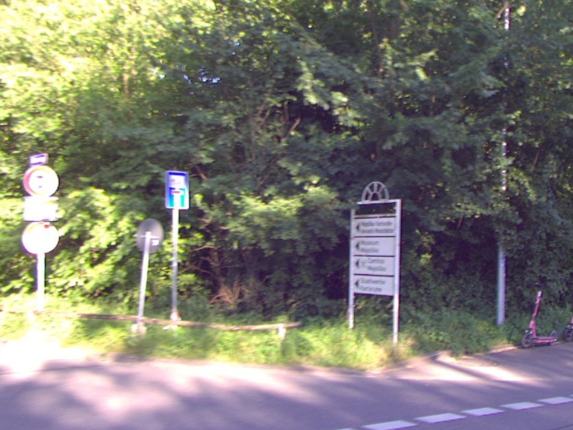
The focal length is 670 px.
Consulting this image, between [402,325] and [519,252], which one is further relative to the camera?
[519,252]

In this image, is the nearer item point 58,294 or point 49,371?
point 49,371

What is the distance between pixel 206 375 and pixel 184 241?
18.4 ft

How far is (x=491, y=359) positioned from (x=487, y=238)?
492 cm

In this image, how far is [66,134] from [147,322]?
7.73 meters

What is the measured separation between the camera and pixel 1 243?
51.0ft

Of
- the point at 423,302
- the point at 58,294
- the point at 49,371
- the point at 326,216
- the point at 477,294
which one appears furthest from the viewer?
the point at 58,294

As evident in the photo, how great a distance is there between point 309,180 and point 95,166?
600 centimetres

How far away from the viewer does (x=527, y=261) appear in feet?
46.9

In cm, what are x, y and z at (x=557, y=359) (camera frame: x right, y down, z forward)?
(455, 233, 1110)

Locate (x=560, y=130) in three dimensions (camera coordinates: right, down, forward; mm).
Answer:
(5714, -1684, 14134)

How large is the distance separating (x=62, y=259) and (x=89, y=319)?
2.64m

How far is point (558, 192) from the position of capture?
47.8ft

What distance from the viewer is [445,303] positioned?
1371 centimetres

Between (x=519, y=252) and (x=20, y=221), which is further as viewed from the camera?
(x=20, y=221)

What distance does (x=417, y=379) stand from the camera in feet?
30.1

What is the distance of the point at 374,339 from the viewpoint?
10.6 m

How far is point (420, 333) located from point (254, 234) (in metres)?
3.40

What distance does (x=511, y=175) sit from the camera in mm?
14341

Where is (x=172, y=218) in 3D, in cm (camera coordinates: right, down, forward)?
(-247, 8, 1466)

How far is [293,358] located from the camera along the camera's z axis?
409 inches

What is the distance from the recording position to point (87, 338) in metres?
11.8

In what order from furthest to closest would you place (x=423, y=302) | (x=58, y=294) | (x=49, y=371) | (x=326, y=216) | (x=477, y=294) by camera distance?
1. (x=58, y=294)
2. (x=477, y=294)
3. (x=423, y=302)
4. (x=326, y=216)
5. (x=49, y=371)
